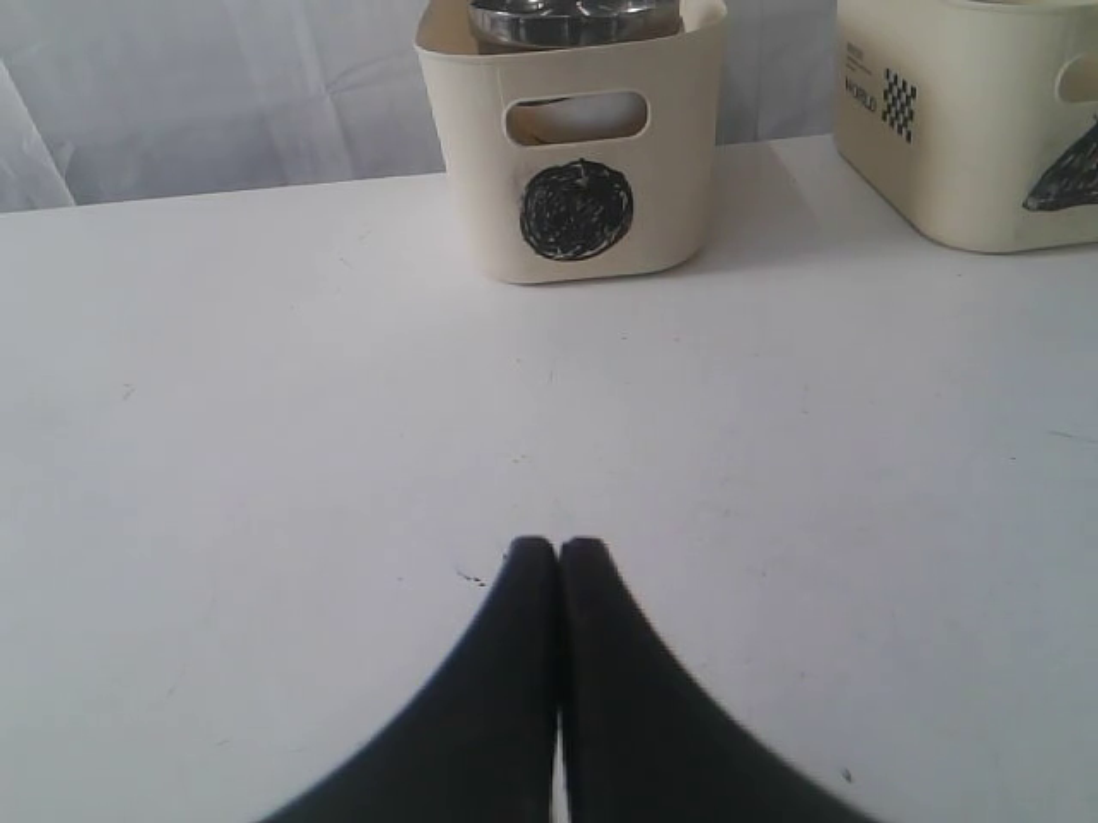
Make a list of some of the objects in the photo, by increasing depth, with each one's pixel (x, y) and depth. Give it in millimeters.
1. beige plastic storage bin: [977, 120], 458 mm
2. beige plastic storage bin: [536, 204], 489 mm

